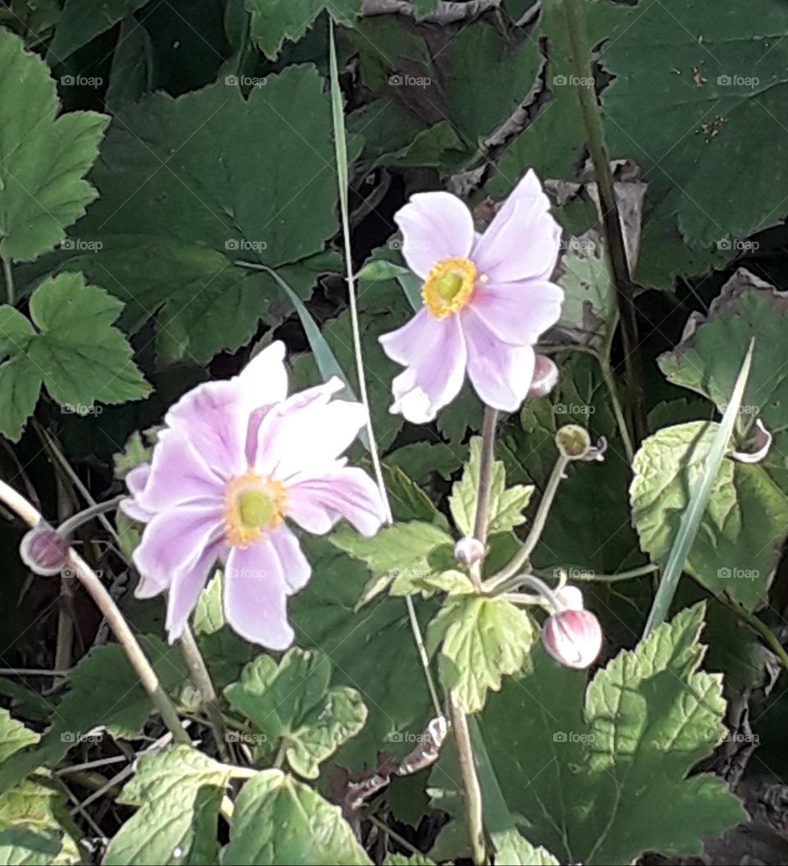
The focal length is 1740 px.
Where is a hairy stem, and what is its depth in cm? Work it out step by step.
Pixel: (535, 526)
Endpoints: (493, 588), (566, 457)
Apparent size = sqrt((566 - 493)^2 + (588 - 457)^2) = 150 px
Actual size ≈ 3.4 cm
Distance = focal length * actual size / apparent size = 1740 * 3.4 / 150 = 39.4 cm
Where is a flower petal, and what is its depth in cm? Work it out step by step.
Pixel: (231, 410)
Endpoints: (195, 449), (284, 348)
Apparent size = sqrt((284 - 195)^2 + (449 - 348)^2) = 135 px
Actual size ≈ 2.8 cm
Distance = focal length * actual size / apparent size = 1740 * 2.8 / 135 = 36.1 cm
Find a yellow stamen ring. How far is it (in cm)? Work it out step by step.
Pixel: (252, 508)
Endpoints: (232, 546), (268, 478)
Apparent size = sqrt((268 - 232)^2 + (546 - 478)^2) = 77 px
Actual size ≈ 1.6 cm
Distance = focal length * actual size / apparent size = 1740 * 1.6 / 77 = 36.2 cm
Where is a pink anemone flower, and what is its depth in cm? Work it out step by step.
Pixel: (248, 495)
Endpoints: (172, 639), (333, 378)
Apparent size = sqrt((333 - 172)^2 + (639 - 378)^2) = 307 px
Actual size ≈ 6.5 cm
Distance = focal length * actual size / apparent size = 1740 * 6.5 / 307 = 36.8 cm
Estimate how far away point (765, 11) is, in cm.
51.6
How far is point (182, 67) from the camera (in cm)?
58.6
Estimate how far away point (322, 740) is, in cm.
40.4
